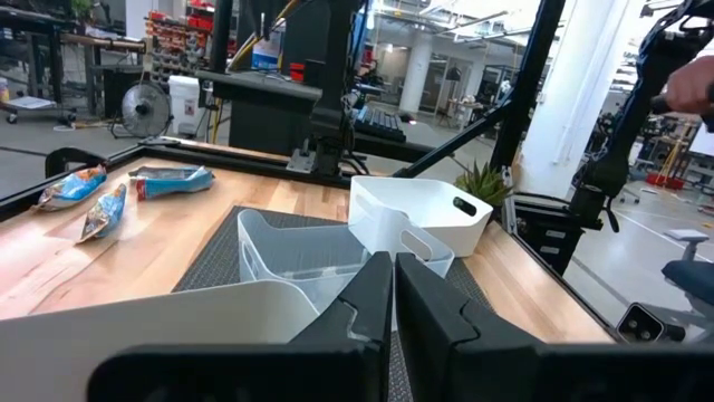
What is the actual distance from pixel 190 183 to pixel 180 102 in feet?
9.021

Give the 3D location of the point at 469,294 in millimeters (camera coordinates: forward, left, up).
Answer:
(460, -139, -114)

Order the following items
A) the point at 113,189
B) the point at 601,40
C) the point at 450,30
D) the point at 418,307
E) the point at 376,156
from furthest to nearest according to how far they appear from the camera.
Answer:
the point at 450,30 → the point at 601,40 → the point at 376,156 → the point at 113,189 → the point at 418,307

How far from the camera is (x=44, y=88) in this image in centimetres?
318.9

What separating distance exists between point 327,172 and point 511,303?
452 mm

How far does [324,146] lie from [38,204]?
0.464 m

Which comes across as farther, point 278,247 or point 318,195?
point 318,195

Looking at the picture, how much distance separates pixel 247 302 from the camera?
0.853ft

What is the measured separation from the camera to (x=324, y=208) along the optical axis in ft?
2.076

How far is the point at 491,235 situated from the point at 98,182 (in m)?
0.641

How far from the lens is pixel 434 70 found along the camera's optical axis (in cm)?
416.7

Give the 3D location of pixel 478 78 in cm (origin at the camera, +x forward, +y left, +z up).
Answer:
(402.8, -132.0, 141.0)

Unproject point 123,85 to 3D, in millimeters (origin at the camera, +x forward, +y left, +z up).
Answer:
(3131, 2074, 1044)

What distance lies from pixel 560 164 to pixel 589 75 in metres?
0.753

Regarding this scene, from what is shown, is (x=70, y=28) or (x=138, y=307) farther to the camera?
(x=70, y=28)

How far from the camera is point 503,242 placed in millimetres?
610

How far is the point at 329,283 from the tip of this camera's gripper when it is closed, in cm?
21.2

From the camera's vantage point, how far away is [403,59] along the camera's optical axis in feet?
13.879

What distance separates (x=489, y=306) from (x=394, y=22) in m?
4.274

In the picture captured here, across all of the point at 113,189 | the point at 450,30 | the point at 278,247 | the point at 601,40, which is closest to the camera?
the point at 278,247

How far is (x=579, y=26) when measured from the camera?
116.90 inches

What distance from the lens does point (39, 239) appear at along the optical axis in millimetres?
410

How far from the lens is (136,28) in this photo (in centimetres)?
324.1

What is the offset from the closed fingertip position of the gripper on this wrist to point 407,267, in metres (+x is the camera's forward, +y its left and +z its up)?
(-0.017, -0.002, 0.003)

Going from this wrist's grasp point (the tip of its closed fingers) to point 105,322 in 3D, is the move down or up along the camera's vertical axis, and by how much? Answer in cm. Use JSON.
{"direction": "down", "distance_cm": 5.1}

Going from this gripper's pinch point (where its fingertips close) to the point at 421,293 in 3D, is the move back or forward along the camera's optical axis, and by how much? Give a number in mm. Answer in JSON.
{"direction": "back", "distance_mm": 32}

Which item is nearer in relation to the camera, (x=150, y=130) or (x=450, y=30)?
(x=150, y=130)
